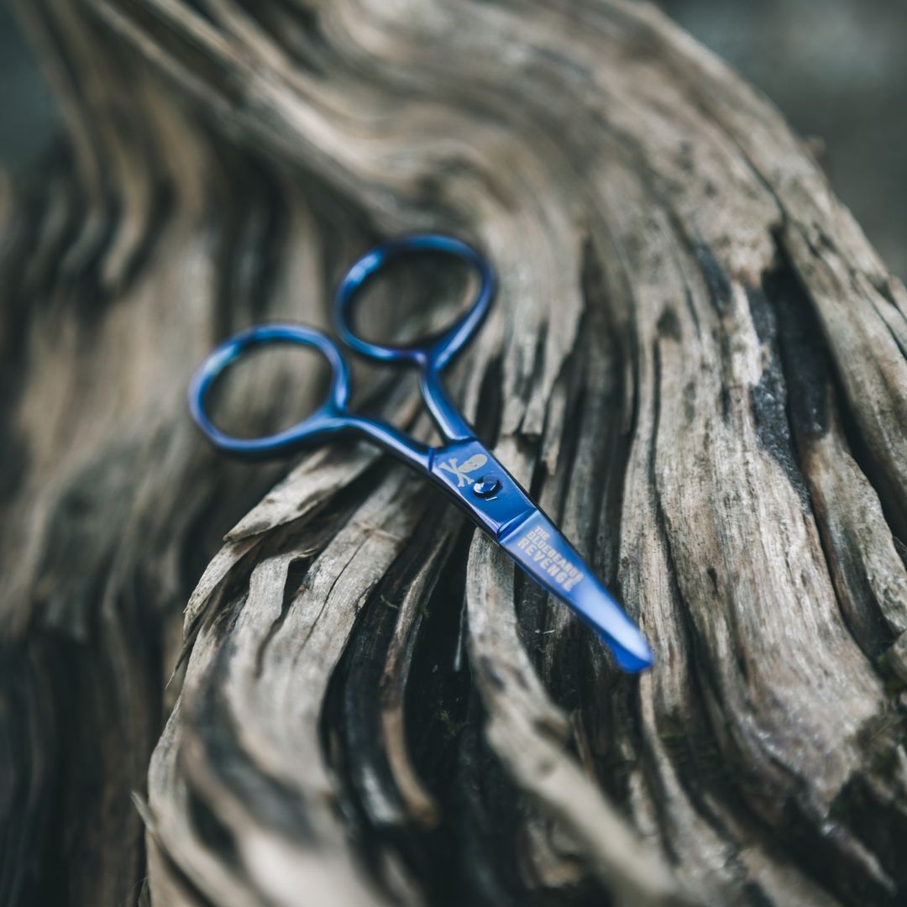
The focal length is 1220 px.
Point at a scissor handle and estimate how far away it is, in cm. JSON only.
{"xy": [290, 434], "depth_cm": 23.7}
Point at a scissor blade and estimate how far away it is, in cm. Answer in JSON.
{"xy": [536, 545], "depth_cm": 20.1}
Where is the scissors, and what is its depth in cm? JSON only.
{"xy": [432, 462], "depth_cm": 21.9}
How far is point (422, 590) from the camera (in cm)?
21.0
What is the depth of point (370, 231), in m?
0.287
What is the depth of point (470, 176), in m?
0.280
